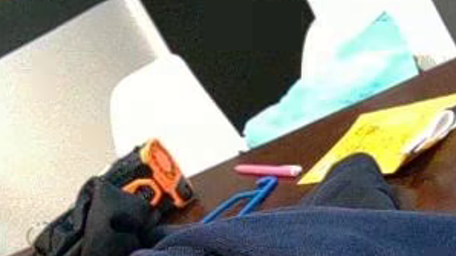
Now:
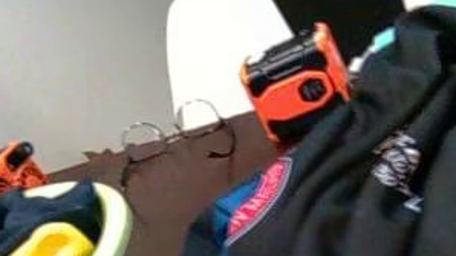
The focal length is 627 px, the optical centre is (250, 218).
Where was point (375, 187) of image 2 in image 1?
out of view
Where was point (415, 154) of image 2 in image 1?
out of view
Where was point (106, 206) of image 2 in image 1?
out of view
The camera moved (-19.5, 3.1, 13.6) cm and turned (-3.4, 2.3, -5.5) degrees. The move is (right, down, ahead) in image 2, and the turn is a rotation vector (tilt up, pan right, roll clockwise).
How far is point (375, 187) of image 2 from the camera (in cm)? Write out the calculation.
Match in image 1: out of view, so can't triangulate
Estimated depth ≈ 20.5 cm
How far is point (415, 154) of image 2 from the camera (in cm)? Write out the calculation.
Match in image 1: out of view, so can't triangulate
Estimated depth ≈ 21.4 cm
